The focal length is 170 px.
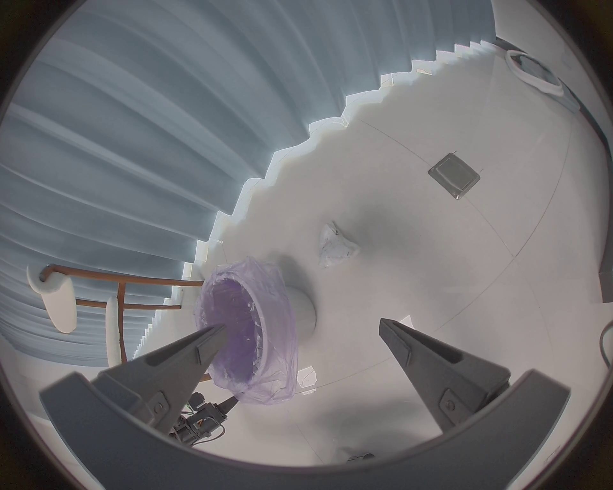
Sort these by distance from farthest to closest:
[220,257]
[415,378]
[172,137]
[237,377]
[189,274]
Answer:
[189,274], [220,257], [172,137], [237,377], [415,378]

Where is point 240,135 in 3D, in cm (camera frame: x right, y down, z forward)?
(-23.1, -38.9, 49.6)

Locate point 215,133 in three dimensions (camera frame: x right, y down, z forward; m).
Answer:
(-0.283, -0.349, 0.415)

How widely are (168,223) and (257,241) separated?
393 mm

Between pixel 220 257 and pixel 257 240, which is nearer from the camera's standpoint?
pixel 257 240

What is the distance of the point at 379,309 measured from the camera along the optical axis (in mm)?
377

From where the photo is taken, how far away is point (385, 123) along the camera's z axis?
0.47 meters

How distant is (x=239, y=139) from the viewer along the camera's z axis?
495mm

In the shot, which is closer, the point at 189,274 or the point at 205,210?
the point at 205,210

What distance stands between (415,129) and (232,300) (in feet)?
2.46

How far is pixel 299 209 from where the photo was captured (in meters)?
0.56

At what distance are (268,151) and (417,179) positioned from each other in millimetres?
565

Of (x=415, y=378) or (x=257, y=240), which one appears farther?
(x=257, y=240)

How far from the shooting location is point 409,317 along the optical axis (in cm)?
33.8

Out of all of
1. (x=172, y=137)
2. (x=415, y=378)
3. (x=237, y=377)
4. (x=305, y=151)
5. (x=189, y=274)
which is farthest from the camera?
(x=189, y=274)

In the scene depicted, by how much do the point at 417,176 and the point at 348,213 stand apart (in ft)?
0.76

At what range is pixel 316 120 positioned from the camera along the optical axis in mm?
567

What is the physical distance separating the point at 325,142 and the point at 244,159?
314 millimetres

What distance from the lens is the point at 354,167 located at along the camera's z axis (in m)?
0.50

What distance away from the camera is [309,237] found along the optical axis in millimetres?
518

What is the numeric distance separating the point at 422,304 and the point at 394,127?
0.56 metres

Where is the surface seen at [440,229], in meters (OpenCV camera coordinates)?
(0.339, -0.040, 0.344)

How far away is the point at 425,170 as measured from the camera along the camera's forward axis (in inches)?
15.19
